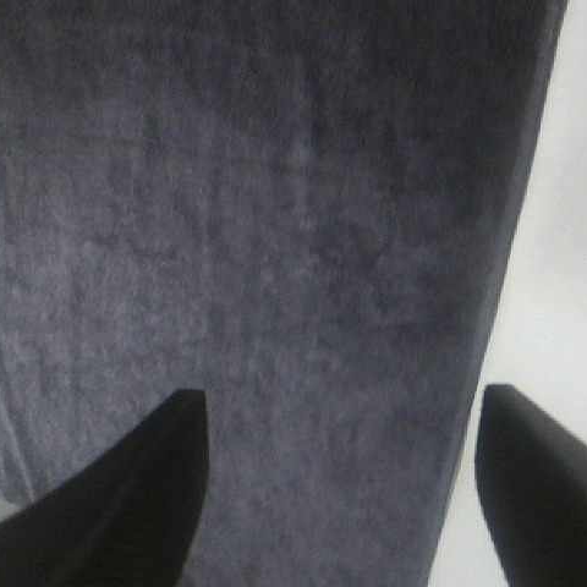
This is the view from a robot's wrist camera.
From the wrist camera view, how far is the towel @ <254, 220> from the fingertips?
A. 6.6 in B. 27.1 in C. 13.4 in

A

